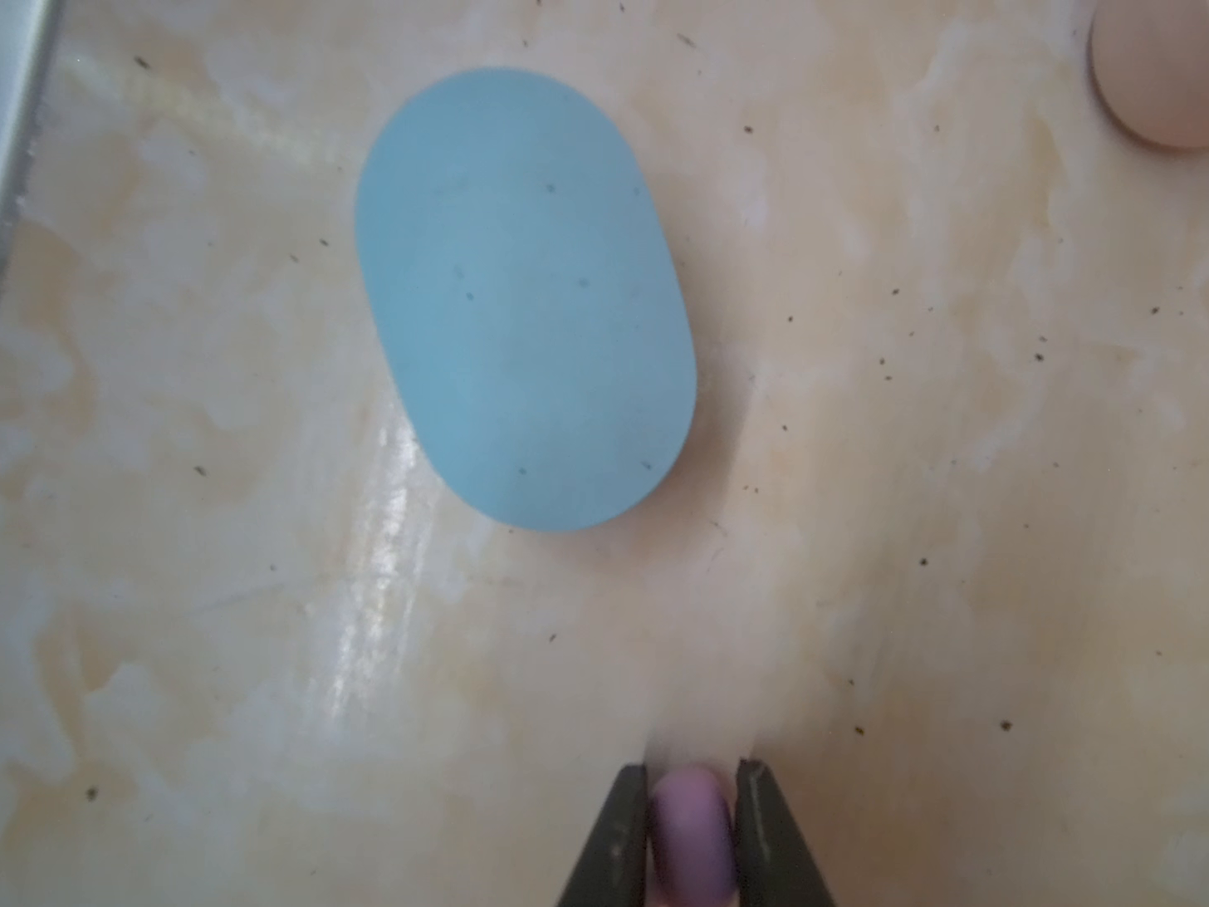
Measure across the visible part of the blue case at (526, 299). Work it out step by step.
True size: about 3.9 cm
Edges: (383, 347), (669, 252)
Size in the image = sqrt((669 - 383)^2 + (347 - 252)^2) = 301 px
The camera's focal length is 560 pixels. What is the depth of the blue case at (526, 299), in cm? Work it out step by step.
Distance from the camera = focal length * true size / size in the image = 560 * 3.9 / 301 = 7.3 cm
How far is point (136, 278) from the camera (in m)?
0.09
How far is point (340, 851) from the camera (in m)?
0.10
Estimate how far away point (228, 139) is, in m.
0.09
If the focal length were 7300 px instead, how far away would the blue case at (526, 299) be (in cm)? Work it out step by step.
Distance from the camera = focal length * true size / size in the image = 7300 * 3.9 / 301 = 94.6 cm
